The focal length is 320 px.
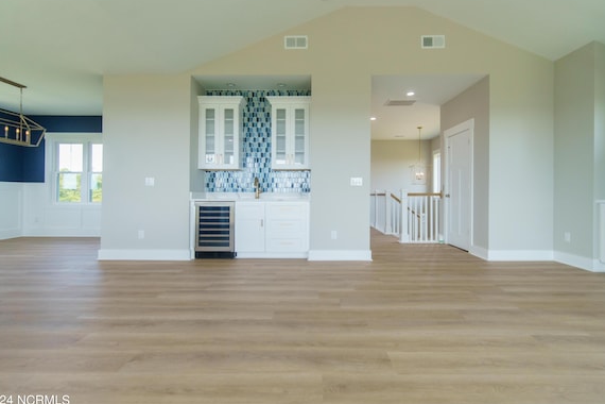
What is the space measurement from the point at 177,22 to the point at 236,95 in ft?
5.80

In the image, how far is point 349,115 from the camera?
182 inches

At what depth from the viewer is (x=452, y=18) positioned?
4.46m

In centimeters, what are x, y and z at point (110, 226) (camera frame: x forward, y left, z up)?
(484, 286, -37)

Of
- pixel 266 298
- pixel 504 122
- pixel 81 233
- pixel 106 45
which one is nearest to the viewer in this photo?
pixel 266 298

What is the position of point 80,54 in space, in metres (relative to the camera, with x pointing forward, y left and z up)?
(4.13, 2.86, 1.90)

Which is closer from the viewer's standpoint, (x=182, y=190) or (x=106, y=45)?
(x=106, y=45)

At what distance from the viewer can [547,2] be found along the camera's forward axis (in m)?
3.62

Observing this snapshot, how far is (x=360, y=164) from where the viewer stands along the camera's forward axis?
4641 mm

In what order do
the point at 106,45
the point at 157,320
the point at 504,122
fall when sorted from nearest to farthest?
the point at 157,320, the point at 106,45, the point at 504,122

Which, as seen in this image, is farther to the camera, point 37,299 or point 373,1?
point 373,1

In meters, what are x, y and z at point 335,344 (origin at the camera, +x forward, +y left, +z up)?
(2.08, -0.22, -0.93)

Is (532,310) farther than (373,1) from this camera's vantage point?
No

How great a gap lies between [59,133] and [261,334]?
7.93 meters

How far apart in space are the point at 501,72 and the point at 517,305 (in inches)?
139

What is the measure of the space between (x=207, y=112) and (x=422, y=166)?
8984mm

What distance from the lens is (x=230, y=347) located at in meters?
2.07

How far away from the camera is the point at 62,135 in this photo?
7.54 m

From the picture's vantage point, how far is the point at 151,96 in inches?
189

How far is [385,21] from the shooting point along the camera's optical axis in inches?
180

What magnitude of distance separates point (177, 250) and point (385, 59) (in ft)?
13.8

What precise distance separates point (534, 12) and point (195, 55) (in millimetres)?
4482

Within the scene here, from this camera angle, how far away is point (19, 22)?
3.44 meters
